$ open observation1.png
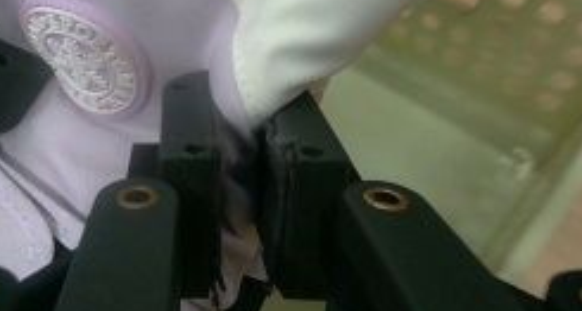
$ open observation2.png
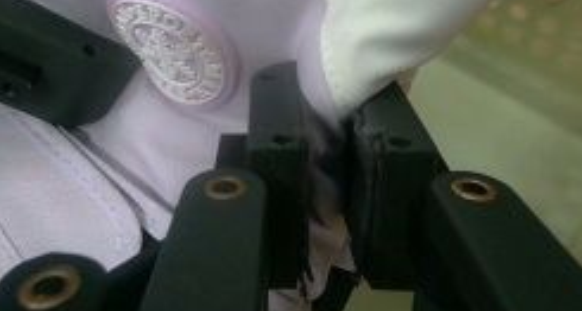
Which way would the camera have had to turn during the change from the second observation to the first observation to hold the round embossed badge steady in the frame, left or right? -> left
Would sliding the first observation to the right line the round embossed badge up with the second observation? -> yes
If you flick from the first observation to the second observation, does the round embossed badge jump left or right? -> right
